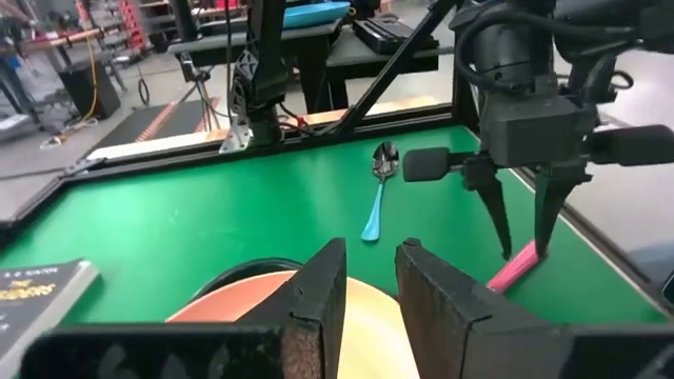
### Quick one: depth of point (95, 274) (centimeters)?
40.8 cm

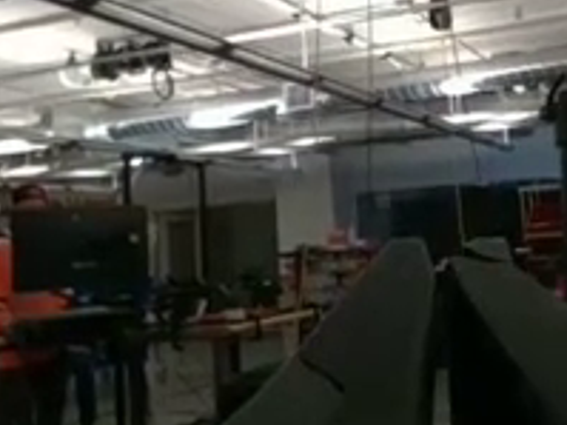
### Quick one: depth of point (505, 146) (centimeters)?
542.2 cm

